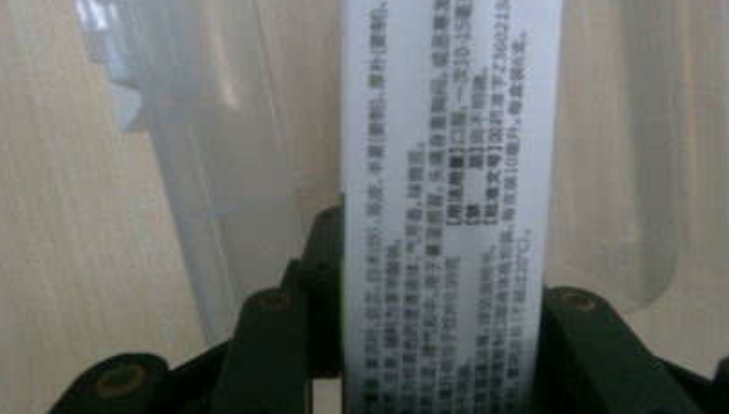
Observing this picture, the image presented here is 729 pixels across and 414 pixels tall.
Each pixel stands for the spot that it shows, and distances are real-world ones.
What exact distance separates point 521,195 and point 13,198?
0.736 feet

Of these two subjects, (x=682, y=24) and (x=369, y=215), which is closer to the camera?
(x=369, y=215)

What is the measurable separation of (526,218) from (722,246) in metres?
0.206

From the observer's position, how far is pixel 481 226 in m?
0.061

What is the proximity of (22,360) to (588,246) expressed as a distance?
28.8 centimetres

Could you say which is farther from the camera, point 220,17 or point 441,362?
point 220,17

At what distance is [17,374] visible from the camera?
19.7 centimetres

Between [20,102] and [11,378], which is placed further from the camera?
[11,378]

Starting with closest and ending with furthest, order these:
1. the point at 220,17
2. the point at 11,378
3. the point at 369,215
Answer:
the point at 369,215 < the point at 220,17 < the point at 11,378

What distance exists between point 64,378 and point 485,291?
231 millimetres

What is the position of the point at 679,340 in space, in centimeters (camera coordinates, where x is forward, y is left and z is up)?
(20.4, -16.5, -7.0)

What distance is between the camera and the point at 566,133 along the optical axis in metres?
0.184

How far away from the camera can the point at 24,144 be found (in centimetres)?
17.9

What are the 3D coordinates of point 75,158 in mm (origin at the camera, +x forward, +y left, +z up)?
(181, 133, 22)

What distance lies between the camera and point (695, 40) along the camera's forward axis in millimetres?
178

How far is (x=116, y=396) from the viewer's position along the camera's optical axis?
0.178ft

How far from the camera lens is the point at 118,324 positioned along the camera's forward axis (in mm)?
195

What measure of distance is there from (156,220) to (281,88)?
8.6cm

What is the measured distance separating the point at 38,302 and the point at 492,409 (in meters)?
0.220

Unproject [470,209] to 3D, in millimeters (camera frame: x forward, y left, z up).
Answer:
(60, -16, 0)

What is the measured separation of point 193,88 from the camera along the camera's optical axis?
0.175 m

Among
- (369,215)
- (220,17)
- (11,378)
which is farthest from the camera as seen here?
(11,378)

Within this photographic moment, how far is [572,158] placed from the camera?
7.34 inches
